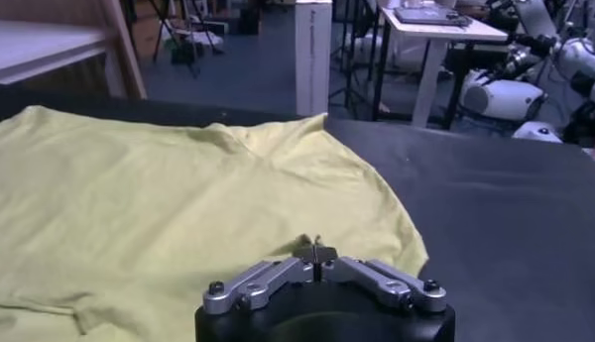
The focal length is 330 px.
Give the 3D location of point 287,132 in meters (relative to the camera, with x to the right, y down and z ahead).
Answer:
(-0.015, -0.056, 0.471)

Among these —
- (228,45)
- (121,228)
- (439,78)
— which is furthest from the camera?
(228,45)

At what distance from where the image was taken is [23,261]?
0.27 meters

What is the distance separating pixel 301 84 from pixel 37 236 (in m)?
0.94

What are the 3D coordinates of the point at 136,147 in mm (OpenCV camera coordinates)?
(-211, -31, 425)

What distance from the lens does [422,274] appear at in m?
0.27

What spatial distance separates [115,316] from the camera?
228 millimetres

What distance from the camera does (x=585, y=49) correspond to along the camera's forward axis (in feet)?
3.67

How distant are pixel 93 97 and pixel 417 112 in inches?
46.55

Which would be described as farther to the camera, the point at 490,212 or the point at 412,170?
the point at 412,170

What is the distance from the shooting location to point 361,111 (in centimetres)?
243.2

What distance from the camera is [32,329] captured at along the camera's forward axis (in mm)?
219

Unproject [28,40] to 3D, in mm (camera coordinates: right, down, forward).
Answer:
(-799, -388, 961)

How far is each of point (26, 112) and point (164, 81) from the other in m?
2.82

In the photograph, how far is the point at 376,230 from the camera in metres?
0.31

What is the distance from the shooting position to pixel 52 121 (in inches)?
19.07

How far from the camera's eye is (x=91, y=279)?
254 millimetres

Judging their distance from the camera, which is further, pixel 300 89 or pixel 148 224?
pixel 300 89

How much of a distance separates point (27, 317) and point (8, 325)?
0.034 ft

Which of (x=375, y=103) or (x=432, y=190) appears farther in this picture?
(x=375, y=103)

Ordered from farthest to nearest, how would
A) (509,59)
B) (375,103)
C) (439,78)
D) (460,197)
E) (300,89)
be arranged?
(439,78)
(375,103)
(509,59)
(300,89)
(460,197)

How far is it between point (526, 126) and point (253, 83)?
7.183 feet
